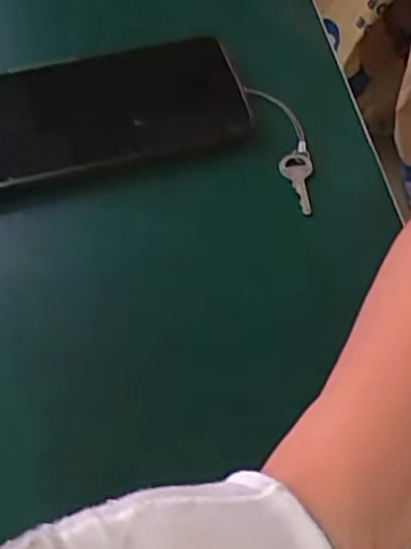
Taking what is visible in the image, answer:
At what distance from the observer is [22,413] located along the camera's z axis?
0.345 m

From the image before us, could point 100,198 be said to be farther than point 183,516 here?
Yes

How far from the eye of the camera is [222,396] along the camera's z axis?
1.188 feet

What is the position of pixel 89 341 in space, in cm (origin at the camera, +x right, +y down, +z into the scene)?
(-5.9, 3.4, 36.6)

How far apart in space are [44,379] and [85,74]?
171mm

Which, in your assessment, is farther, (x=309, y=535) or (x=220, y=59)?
(x=220, y=59)

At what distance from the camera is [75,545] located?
194mm

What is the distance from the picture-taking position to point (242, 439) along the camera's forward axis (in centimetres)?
35.3

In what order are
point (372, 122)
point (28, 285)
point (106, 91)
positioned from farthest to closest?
1. point (372, 122)
2. point (106, 91)
3. point (28, 285)

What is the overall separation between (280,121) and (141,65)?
84mm

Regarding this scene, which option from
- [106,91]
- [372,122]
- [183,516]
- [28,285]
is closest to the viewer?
[183,516]

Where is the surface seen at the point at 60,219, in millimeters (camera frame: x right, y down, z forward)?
(-76, -29, 380)

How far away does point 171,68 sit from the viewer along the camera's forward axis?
1.340 ft

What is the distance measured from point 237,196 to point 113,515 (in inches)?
8.94

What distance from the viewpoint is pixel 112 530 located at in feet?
0.651

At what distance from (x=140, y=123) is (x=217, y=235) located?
74 millimetres

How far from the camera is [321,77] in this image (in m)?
0.410

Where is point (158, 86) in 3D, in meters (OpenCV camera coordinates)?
(-0.026, -0.103, 0.404)

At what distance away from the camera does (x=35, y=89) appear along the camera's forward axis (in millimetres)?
399

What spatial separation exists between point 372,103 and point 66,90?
3.102 feet

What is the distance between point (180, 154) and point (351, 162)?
0.094 meters

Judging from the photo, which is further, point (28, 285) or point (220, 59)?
point (220, 59)

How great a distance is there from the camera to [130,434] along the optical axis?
0.355 metres
